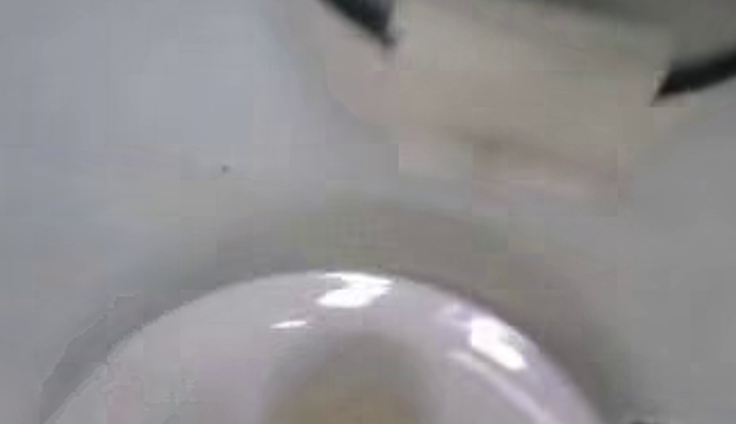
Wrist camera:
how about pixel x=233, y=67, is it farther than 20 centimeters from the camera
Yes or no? Yes.
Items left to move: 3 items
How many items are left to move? 3 items
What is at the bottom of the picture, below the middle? It is a shiny, white, rounded object with a blurry tan patch on it.
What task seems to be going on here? Unclear, perhaps handling white dishware
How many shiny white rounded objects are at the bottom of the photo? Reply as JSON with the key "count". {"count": 1}
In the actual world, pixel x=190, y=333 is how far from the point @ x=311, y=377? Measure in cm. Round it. 6
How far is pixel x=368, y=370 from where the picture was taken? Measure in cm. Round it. 38
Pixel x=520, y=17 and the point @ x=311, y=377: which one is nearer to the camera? pixel x=520, y=17
